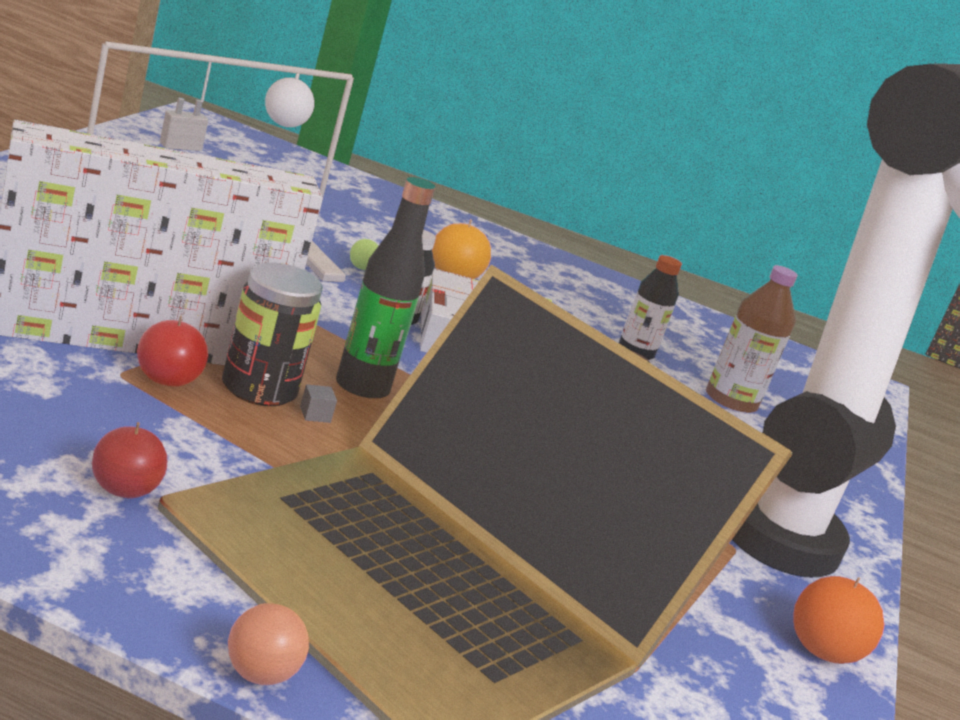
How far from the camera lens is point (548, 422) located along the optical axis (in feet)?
3.90

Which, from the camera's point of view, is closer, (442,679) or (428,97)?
(442,679)

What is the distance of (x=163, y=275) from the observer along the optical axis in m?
1.29

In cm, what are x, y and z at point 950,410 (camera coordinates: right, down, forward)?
(135.0, 14.5, 380.9)

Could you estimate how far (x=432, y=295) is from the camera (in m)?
1.55

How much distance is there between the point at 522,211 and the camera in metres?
4.29

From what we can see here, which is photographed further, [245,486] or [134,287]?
[134,287]

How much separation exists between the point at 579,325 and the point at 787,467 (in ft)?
0.85

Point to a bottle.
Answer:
(387, 299)

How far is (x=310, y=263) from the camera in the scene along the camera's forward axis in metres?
1.64

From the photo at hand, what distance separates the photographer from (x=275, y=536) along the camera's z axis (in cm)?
109.1

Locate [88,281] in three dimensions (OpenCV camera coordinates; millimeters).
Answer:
(-376, -75, 1274)

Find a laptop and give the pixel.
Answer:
(495,519)

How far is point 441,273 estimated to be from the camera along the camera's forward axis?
162.2cm

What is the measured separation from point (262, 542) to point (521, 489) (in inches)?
9.36

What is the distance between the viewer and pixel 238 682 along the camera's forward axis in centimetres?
94.0

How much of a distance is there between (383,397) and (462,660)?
43.2cm

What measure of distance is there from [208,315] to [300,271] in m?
0.11

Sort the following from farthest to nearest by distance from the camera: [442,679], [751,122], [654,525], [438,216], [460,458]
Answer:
[751,122] > [438,216] > [460,458] > [654,525] > [442,679]
